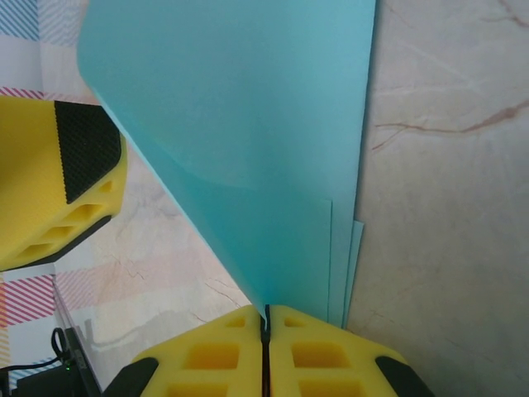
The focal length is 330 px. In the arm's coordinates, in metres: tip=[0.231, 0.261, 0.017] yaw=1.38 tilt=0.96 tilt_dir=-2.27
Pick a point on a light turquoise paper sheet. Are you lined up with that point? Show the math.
Light turquoise paper sheet: at (237, 95)
Going straight down, the gripper lands at: (289, 313)
Error right in the image ≈ -0.004 m
Error up in the image ≈ 0.063 m
Image right, in the arm's axes = (cos(yaw), sin(yaw)) = (cos(1.38), sin(1.38)) = (0.190, 0.982)
Image up, in the arm's axes = (-sin(yaw), cos(yaw)) = (-0.982, 0.190)
Move = error right × image right + error up × image up = -0.004 × (0.190, 0.982) + 0.063 × (-0.982, 0.190) = (-0.063, 0.008) m
New position = tip + move = (0.231, 0.261) + (-0.063, 0.008) = (0.168, 0.269) m
Length of the move = √((-0.063)² + 0.008²) = 0.064 m
Lined up (within 0.02 m)? 0.064 ≥ 0.02, so no
